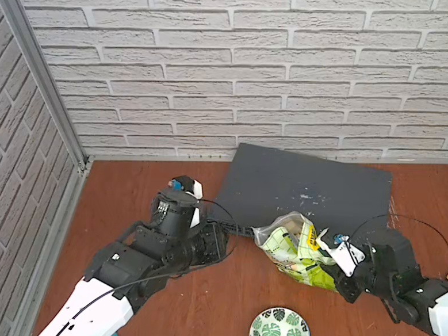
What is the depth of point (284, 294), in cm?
95.9
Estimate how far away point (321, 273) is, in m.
0.88
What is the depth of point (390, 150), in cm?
125.4
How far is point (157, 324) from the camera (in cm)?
91.7
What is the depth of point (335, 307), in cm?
94.9
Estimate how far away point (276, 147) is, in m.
1.23
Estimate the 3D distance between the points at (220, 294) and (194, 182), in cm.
36.5
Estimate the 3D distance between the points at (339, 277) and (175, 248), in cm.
32.9
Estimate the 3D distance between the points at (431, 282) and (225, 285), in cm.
48.0
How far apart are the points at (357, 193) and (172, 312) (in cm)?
55.9
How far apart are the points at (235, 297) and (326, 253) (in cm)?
28.5
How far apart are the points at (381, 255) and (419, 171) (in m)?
0.62
